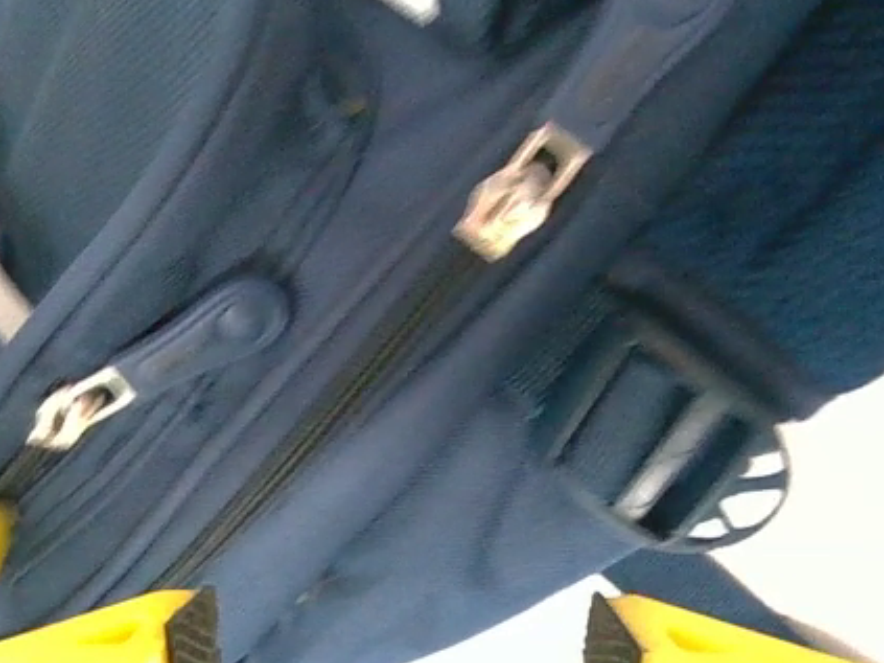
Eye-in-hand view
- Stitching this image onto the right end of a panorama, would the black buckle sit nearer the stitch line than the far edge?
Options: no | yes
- no
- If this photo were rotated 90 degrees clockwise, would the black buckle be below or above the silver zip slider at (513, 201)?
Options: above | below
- below
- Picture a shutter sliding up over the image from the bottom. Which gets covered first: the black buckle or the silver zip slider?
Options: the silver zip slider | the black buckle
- the black buckle
